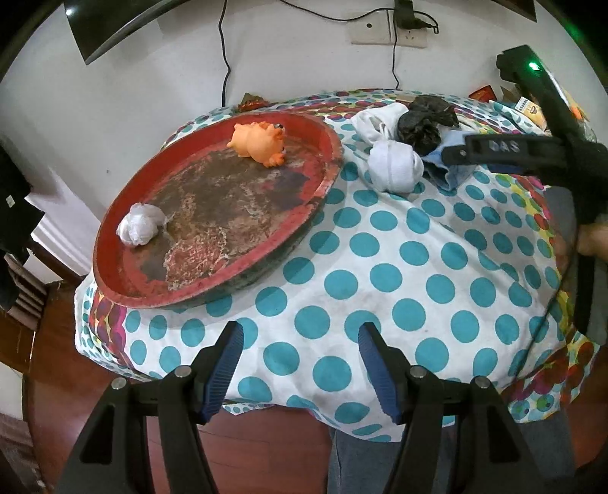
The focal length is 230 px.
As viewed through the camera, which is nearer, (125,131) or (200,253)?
(200,253)

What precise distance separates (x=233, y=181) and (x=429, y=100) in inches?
11.54

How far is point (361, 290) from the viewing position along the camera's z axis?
16.5 centimetres

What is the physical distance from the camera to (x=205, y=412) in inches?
2.37

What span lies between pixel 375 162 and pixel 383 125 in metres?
0.082

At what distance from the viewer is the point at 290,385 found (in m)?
0.138

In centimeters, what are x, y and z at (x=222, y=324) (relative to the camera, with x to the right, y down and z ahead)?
(-6.1, 4.8, 17.0)

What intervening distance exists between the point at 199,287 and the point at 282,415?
673 millimetres

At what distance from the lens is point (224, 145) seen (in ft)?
1.103

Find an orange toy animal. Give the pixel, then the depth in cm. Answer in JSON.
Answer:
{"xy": [258, 143], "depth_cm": 24.0}

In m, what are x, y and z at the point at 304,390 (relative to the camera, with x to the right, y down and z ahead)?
(0.003, 0.083, 0.135)

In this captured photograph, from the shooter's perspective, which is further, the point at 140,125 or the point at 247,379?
the point at 140,125

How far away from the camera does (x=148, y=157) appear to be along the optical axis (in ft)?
1.660

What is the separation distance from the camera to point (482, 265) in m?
0.140

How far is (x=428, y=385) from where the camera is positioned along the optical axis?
63 mm

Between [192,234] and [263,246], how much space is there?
0.405 feet

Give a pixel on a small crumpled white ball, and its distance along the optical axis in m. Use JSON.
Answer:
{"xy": [140, 229], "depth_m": 0.206}

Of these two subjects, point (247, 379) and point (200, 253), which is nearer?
point (247, 379)

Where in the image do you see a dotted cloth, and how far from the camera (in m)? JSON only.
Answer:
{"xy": [380, 274], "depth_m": 0.168}

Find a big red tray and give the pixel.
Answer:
(125, 296)

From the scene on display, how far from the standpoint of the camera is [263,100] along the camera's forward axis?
41.5 centimetres
